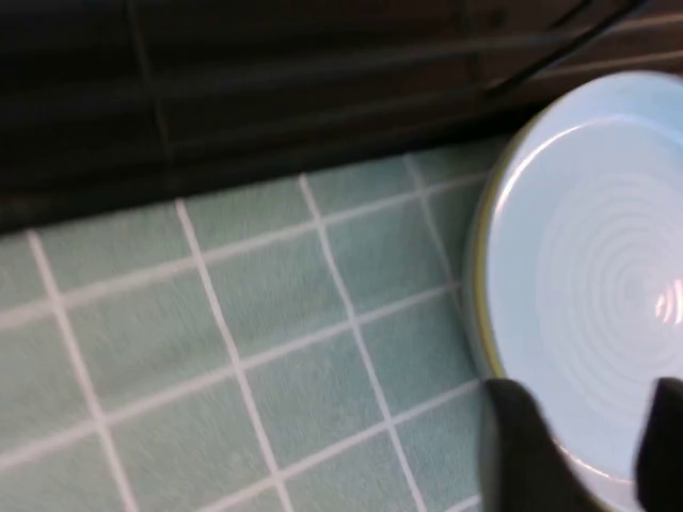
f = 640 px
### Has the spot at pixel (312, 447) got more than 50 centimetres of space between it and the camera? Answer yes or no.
No

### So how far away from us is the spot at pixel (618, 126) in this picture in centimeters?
Looks like 30.1 centimetres.

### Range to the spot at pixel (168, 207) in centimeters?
Around 22.4 centimetres.

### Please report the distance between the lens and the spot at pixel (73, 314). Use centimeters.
About 20.6 centimetres from the camera.

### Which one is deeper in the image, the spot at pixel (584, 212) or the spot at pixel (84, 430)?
That's the spot at pixel (584, 212).

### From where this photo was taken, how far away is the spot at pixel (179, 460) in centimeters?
It's roughly 20.6 centimetres from the lens.

